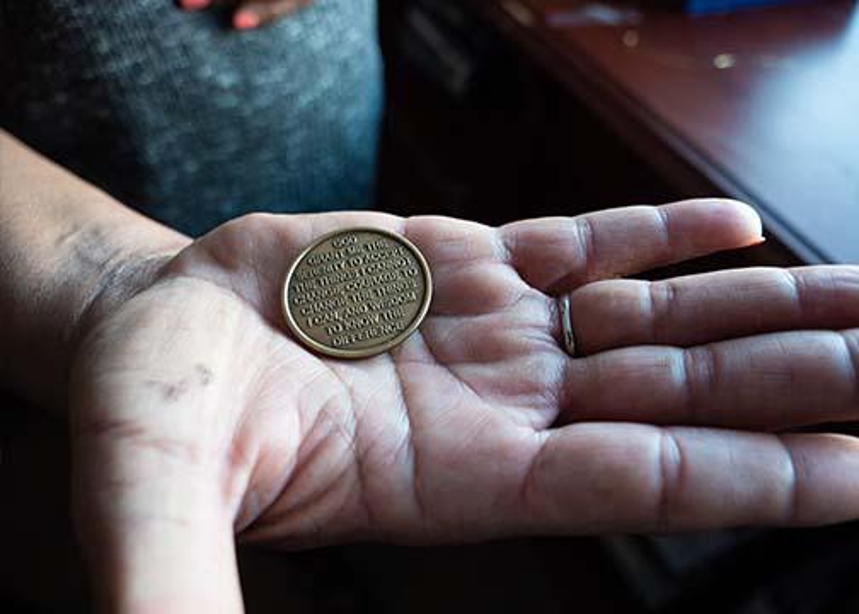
[request] So how far away from us is the point at (232, 108) in this picture? Answer in inches.
[reply] Approximately 12.6 inches.
[request] Q: distance between the circular coin at (357, 294) and the point at (184, 521)? Answer in inches.
[reply] My estimate is 3.3 inches.
[request] between the point at (184, 521) and the circular coin at (357, 294) which is further from camera
[reply] The circular coin at (357, 294).
